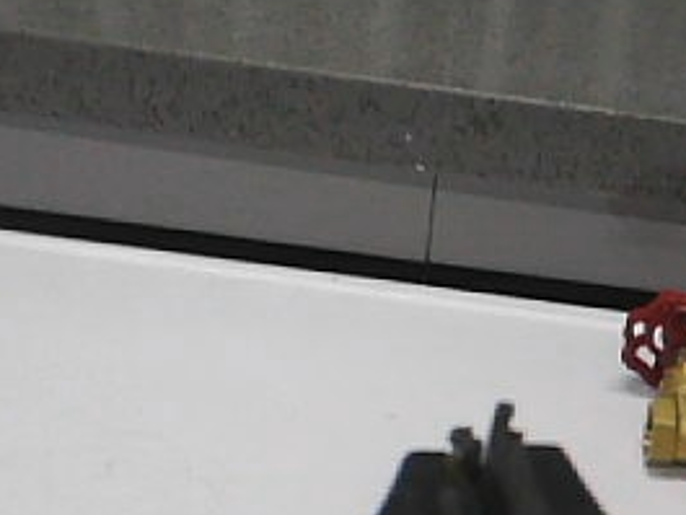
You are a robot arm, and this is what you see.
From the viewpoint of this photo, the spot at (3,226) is 25.1 inches away.
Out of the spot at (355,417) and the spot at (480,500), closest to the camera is the spot at (480,500).
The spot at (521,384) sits 20.7 inches from the camera.
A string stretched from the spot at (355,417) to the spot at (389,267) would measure 5.1 inches.
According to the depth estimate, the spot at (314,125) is 22.8 inches from the camera.
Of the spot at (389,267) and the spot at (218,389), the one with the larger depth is the spot at (389,267).
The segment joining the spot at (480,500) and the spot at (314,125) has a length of 18.4 inches.
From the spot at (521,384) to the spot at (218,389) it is 4.9 inches.
